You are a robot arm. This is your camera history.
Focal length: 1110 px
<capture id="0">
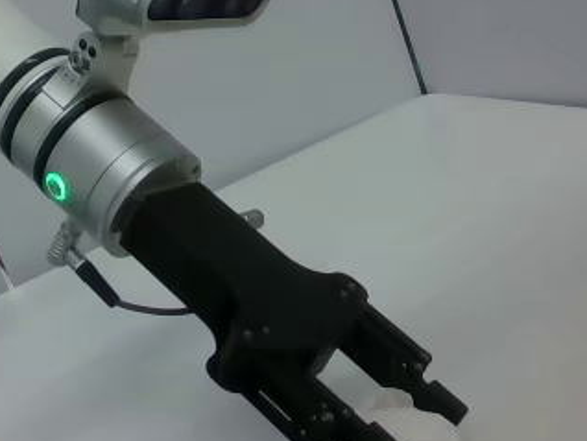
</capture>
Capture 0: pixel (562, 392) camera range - 19 inches
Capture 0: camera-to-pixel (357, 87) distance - 39 inches
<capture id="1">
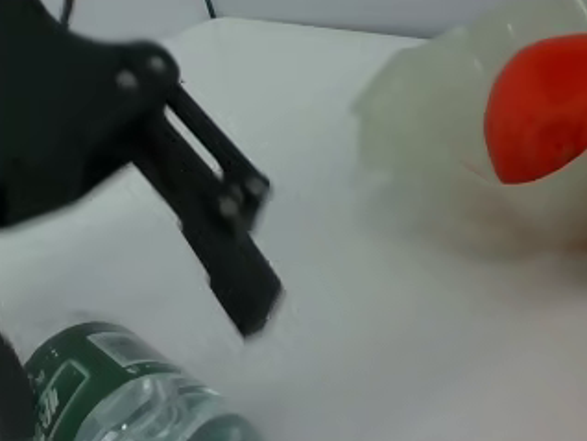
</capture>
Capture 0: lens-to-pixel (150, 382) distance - 25 inches
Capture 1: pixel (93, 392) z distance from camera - 13 inches
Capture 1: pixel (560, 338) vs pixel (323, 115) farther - Pixel (323, 115)
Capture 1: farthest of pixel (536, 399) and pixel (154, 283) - Pixel (154, 283)
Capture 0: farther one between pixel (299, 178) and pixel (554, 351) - Pixel (299, 178)
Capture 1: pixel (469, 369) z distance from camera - 16 inches
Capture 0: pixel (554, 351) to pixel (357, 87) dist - 20 inches
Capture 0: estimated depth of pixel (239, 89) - 37 inches
